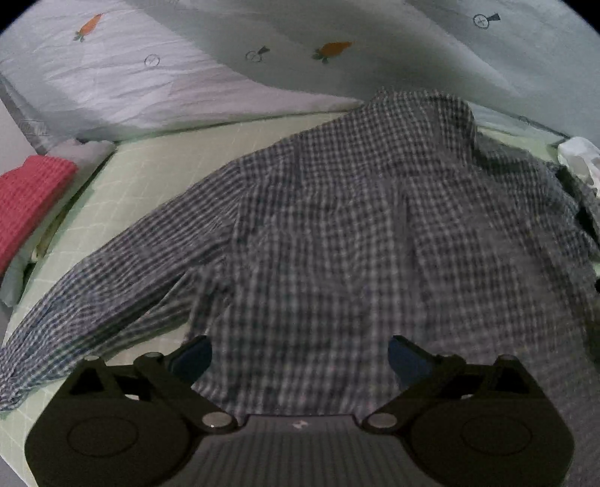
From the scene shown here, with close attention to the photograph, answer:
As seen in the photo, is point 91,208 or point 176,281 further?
point 91,208

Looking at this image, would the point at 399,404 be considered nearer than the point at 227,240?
Yes

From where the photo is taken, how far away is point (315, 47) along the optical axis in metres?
0.347

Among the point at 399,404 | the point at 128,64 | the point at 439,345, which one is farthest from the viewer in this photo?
the point at 128,64

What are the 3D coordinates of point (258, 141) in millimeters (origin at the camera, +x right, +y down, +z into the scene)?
(-60, -183, 387)

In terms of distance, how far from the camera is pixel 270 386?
191mm

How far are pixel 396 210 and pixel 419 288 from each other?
0.078 metres

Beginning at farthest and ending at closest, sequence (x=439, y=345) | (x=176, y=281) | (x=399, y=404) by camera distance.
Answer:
(x=176, y=281), (x=439, y=345), (x=399, y=404)

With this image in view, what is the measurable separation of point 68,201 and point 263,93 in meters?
0.384

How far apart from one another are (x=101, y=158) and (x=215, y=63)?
0.265m

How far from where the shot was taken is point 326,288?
22.4 centimetres

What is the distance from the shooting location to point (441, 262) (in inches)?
8.84

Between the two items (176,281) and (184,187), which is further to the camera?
(184,187)

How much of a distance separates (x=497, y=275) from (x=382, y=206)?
13.1cm

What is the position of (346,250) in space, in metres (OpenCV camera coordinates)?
(0.041, -0.013, 0.241)

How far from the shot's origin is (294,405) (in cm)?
18.1

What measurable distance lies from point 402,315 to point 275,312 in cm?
9.5

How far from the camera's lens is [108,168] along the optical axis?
0.396 metres

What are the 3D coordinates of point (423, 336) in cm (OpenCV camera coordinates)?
(9.5, 5.4, 19.5)

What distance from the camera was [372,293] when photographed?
204 mm

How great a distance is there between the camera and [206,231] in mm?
274

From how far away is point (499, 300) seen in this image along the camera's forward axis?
204mm

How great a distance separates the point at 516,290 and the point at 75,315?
0.448m
